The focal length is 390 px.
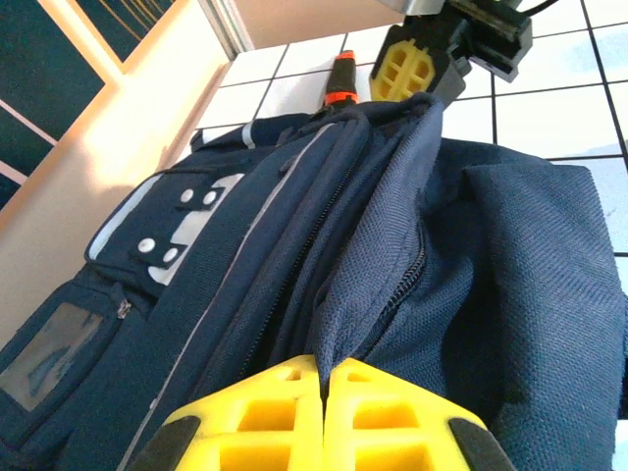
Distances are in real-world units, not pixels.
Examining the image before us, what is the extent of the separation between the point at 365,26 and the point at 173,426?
678 mm

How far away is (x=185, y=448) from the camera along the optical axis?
5.6cm

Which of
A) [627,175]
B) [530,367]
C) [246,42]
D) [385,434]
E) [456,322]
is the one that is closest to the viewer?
[385,434]

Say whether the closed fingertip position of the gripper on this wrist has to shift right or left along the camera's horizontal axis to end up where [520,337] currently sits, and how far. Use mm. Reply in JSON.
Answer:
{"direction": "right", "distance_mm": 48}

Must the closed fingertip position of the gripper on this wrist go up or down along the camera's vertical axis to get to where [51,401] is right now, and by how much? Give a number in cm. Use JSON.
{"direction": "down", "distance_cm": 8.1}

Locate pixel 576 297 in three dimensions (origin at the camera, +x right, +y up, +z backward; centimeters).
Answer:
(6.6, -1.5, -9.6)

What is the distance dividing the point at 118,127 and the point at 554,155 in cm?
49.6

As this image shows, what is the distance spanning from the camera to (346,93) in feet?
1.521

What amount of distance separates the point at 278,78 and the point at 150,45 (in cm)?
18.4

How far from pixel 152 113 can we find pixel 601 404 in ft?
1.911

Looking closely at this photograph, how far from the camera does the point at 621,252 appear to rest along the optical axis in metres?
0.281

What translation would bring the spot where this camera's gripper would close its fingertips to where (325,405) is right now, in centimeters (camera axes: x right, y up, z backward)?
(0.1, 0.3, 2.2)

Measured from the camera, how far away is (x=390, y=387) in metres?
0.075

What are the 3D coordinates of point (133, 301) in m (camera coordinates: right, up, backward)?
(-0.142, -0.051, -0.309)

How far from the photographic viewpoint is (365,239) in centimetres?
9.8

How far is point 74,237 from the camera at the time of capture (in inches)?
17.34

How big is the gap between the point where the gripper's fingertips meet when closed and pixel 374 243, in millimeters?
36

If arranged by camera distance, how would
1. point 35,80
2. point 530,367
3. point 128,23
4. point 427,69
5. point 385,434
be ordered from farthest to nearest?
1. point 128,23
2. point 35,80
3. point 427,69
4. point 530,367
5. point 385,434

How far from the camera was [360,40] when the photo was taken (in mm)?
571

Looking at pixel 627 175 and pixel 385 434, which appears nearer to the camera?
pixel 385 434

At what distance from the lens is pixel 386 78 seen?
0.900ft

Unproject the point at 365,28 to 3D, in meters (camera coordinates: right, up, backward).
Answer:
(0.086, 0.337, -0.623)

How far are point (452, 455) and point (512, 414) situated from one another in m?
0.039

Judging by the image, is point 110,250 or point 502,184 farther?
point 110,250

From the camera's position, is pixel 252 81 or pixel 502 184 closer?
pixel 502 184

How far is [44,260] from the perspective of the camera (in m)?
0.411

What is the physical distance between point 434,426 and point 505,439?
0.105 feet
